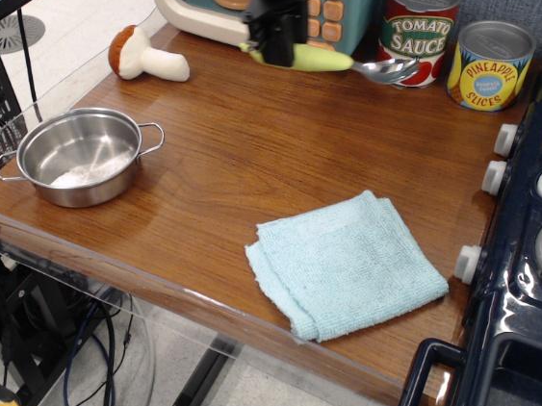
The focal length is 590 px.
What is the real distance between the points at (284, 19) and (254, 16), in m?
0.031
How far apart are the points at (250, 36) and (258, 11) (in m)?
0.020
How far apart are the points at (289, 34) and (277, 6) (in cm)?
3.2
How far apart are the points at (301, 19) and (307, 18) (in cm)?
0.5
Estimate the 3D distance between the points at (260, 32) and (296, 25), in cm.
6.2
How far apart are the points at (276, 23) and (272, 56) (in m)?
0.043
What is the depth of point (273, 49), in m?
0.477
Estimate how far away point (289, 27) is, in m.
0.455
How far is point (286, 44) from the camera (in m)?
0.459
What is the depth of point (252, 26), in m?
0.428
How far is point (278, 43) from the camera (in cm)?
47.0
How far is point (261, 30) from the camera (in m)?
0.442
